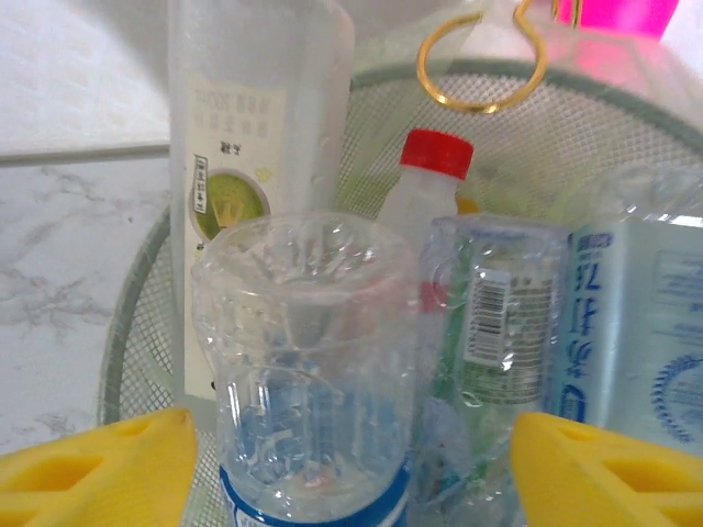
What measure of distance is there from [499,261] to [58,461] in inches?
4.89

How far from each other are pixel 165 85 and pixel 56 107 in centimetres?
15.5

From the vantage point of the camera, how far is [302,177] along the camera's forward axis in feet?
0.485

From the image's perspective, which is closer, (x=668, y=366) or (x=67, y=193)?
(x=668, y=366)

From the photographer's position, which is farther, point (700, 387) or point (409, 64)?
point (409, 64)

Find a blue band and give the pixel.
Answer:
(376, 511)

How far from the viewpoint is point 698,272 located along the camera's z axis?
0.435 ft

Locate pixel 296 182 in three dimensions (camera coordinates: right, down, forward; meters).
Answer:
(-0.019, -0.029, 0.147)

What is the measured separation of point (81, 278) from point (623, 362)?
1.840 ft

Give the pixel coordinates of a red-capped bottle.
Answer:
(434,176)

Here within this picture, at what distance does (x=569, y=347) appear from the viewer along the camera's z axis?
0.149 metres

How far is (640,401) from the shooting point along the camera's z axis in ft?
0.446

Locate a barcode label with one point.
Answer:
(483, 318)

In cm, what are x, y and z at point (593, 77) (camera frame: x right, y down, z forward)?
(10.4, -8.1, 18.3)

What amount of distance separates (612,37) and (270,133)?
155 millimetres

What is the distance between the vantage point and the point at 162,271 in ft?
0.626

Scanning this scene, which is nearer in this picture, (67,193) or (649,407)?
(649,407)

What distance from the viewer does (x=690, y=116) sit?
0.168 m

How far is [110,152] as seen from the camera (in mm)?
590

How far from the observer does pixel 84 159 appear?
0.592 m
